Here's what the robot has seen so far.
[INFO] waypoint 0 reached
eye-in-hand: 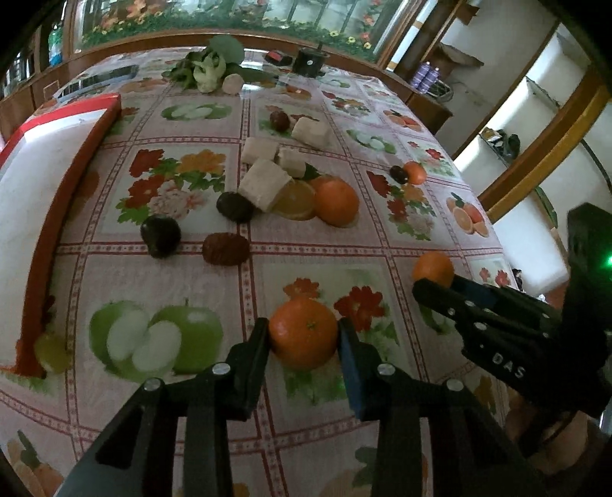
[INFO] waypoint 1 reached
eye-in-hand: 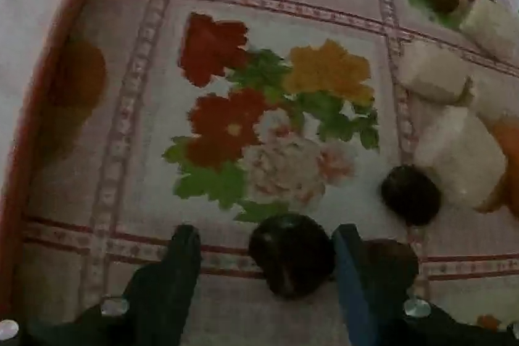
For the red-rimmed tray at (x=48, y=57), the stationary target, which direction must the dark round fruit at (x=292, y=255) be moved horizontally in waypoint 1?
left
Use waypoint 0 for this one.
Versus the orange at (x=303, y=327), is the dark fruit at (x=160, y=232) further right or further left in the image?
left
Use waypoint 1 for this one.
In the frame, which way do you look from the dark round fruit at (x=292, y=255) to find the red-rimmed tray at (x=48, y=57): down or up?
up
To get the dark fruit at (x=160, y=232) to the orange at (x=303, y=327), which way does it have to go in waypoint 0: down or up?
down
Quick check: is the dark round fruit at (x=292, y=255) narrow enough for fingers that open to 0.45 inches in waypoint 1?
no
